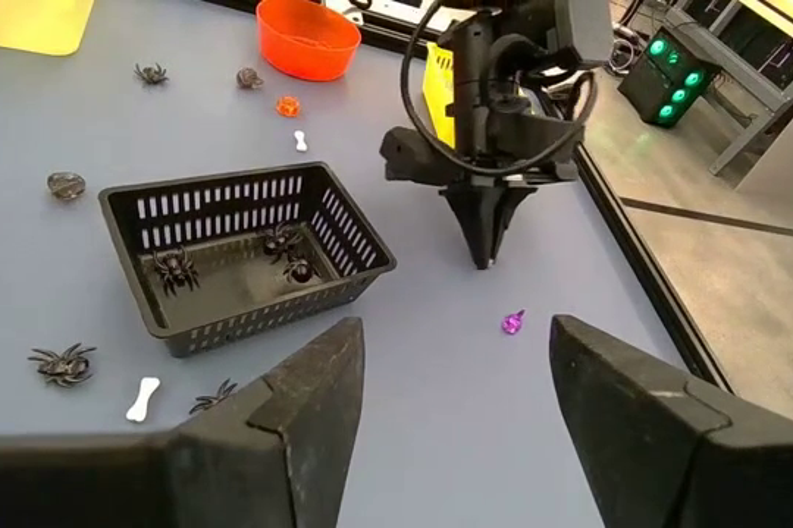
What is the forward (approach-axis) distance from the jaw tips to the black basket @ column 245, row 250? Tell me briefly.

Still 0.240 m.

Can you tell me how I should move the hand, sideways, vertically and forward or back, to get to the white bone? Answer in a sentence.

It's 0.158 m to the left, 0.106 m down and 0.124 m forward.

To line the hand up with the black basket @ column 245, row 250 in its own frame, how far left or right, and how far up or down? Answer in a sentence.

Aligning the claw with the black basket @ column 245, row 250 in the end effector's frame takes 0.132 m to the left and 0.061 m down.

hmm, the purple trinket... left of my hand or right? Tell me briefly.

Easy: right.

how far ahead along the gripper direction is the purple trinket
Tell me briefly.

Close to 0.257 m.

